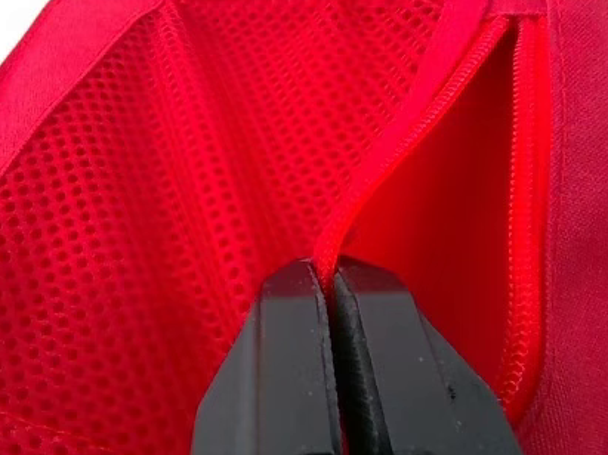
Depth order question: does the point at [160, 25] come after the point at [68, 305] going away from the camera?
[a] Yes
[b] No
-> a
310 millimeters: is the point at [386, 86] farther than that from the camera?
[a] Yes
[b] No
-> b
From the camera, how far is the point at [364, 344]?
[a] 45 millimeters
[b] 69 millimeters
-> b
